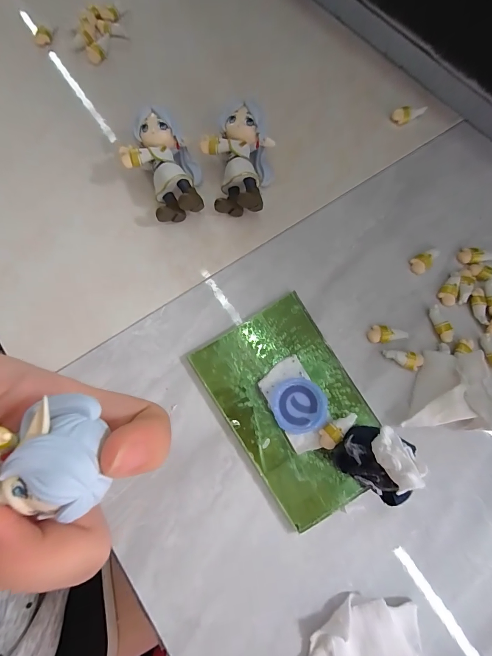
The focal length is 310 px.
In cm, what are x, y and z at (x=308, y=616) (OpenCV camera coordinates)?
(2.8, 13.1, 14.2)

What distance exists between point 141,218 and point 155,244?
0.063ft

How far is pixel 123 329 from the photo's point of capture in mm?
171

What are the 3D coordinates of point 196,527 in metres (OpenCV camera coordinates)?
(-0.024, 0.095, 0.149)

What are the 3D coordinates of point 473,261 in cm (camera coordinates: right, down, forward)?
(13.5, -4.0, 18.6)

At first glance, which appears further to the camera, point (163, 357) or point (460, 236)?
point (460, 236)

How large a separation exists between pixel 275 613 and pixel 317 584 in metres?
0.023

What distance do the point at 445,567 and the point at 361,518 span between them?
0.145 feet

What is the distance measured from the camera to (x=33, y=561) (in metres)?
0.084

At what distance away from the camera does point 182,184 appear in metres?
0.175

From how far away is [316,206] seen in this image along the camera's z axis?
0.194 metres

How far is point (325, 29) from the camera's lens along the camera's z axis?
0.229 metres

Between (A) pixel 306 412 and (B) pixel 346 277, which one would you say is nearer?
(A) pixel 306 412

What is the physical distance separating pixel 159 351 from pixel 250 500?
88mm

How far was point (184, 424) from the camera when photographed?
15.9 centimetres

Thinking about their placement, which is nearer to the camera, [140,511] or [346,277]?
[140,511]

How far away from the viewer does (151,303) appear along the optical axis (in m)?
0.175

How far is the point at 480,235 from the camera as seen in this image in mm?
192

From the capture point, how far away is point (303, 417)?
0.517 feet

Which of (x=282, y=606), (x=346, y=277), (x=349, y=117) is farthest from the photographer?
(x=349, y=117)

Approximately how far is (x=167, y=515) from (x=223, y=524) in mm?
27

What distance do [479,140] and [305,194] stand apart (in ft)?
0.432

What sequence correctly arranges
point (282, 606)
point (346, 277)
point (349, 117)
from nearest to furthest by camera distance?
point (282, 606), point (346, 277), point (349, 117)
